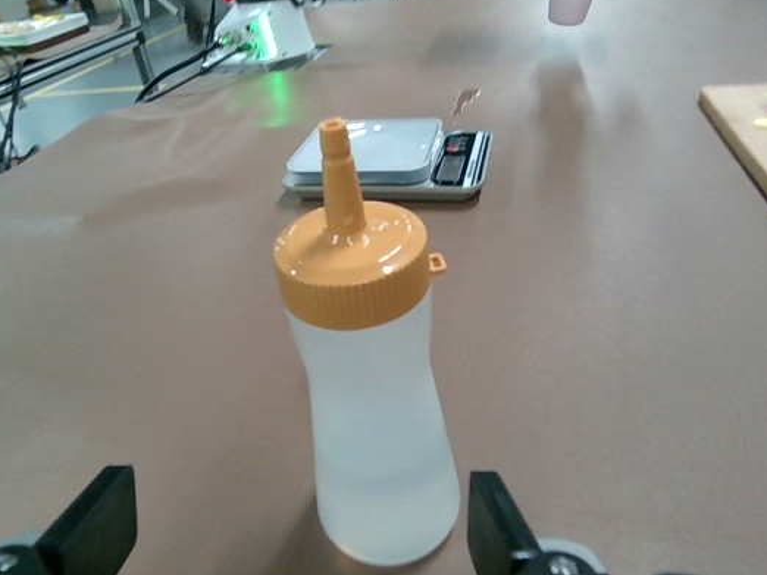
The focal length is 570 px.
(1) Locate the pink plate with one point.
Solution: I can't see the pink plate here.
(2) Give a pixel on a bottle, and its distance along the optical axis in inches.
Solution: column 371, row 390, 8 inches
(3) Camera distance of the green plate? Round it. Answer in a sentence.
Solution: There isn't a green plate in this view.
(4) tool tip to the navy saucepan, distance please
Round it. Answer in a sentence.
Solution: I can't answer that: there isn't a navy saucepan in the photo.
